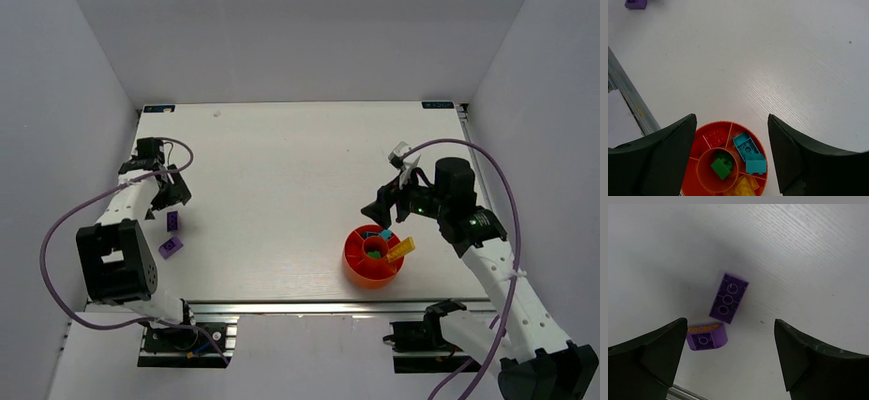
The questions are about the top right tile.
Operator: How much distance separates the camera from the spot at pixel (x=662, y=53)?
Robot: ~43.8 centimetres
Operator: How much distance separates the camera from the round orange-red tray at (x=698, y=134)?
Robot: ~28.6 centimetres
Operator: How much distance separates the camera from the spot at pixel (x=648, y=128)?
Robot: ~39.1 centimetres
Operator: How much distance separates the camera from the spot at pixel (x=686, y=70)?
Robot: ~41.5 centimetres
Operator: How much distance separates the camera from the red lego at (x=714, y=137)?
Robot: ~29.2 centimetres
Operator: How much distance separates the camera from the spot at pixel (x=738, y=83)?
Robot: ~38.7 centimetres
